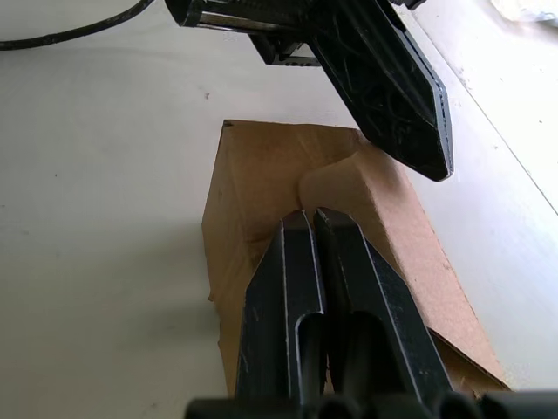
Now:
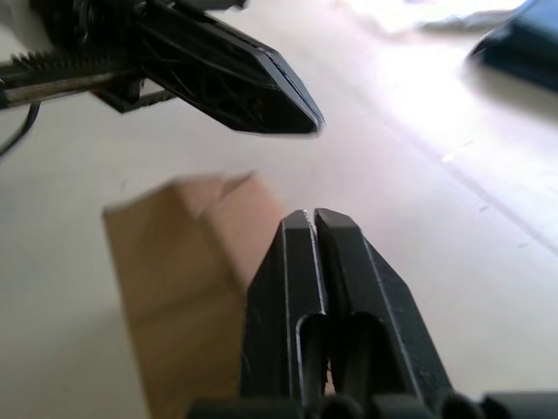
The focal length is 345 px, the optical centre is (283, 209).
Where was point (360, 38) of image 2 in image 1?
[475, 12]
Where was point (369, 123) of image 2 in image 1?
[468, 109]
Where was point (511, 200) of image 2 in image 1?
out of view
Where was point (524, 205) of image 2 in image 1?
out of view
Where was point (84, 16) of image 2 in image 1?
out of view
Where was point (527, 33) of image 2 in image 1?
out of view
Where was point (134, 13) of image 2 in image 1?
out of view
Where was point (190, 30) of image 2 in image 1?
moved
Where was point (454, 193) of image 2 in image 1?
[542, 211]
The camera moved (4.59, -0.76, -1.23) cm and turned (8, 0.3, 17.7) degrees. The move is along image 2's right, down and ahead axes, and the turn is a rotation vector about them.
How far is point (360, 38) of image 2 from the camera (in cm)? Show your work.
Match in image 1: (475, 12)
Lens distortion: small
With the camera's turn undone = (475, 12) rotated by (-8, -0.3, -17.7) degrees = (402, 28)
Shift in x = 402 - 360 = 42 px
Pixels from centre = 402 - 283 = 119 px
Depth = (focal length · move right - pixels from centre · move ahead) / shift = (345 · 4.59 - 119 · (-1.23)) / 42 = (1583.55 - (-146.37)) / 42 = 1729.92 / 42 = 41.2 cm
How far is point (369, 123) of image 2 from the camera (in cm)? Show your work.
Match in image 1: (468, 109)
Lens distortion: small
With the camera's turn undone = (468, 109) rotated by (-8, -0.3, -17.7) degrees = (428, 111)
Shift in x = 428 - 369 = 59 px
Pixels from centre = 428 - 283 = 145 px
Depth = (focal length · move right - pixels from centre · move ahead) / shift = (345 · 4.59 - 145 · (-1.23)) / 59 = (1583.55 - (-178.35)) / 59 = 1761.9 / 59 = 29.9 cm
